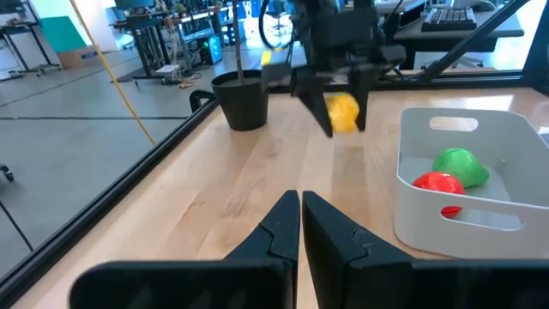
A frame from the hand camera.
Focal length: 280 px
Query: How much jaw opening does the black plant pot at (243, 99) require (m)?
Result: 0.09 m.
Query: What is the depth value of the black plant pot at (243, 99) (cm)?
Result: 52 cm.
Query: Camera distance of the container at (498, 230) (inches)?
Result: 10 in.
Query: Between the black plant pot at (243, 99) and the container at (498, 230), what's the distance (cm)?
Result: 41 cm.
